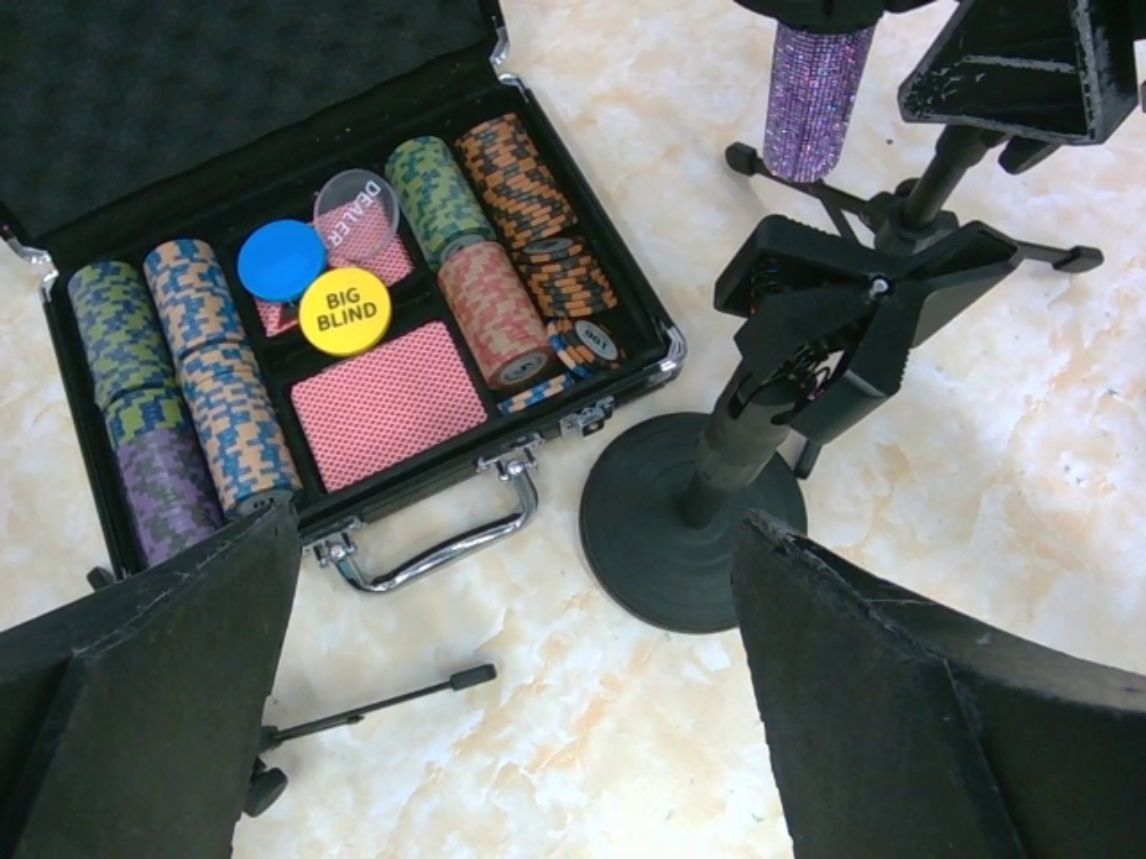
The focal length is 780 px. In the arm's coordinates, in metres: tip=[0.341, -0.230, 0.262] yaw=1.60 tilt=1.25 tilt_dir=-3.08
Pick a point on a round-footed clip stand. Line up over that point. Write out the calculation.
Round-footed clip stand: at (659, 562)
Going straight down, the gripper lands at: (559, 657)
Gap right in the image ≈ 0.050 m
Gap up in the image ≈ 0.042 m
Image right, in the arm's axes = (cos(yaw), sin(yaw)) = (cos(1.60), sin(1.60)) = (-0.029, 1.000)
Image up, in the arm's axes = (-sin(yaw), cos(yaw)) = (-1.000, -0.029)
Move = gap right * image right + gap up * image up = 0.050 * (-0.029, 1.000) + 0.042 * (-1.000, -0.029) = (-0.043, 0.049) m
Goal = tip + move = (0.341, -0.230) + (-0.043, 0.049) = (0.298, -0.181) m
Distance to move = sqrt((-0.043)^2 + 0.049^2) = 0.065 m
Lined up already (within 0.02 m)? 0.065 >= 0.02, so no
